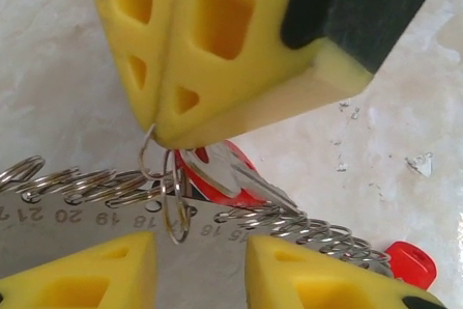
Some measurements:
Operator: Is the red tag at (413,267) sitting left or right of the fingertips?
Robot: I'm going with right.
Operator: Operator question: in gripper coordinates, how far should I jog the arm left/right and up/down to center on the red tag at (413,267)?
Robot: You'd move 3.8 in to the right and 2.9 in down.
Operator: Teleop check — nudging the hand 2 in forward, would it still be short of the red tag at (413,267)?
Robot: yes
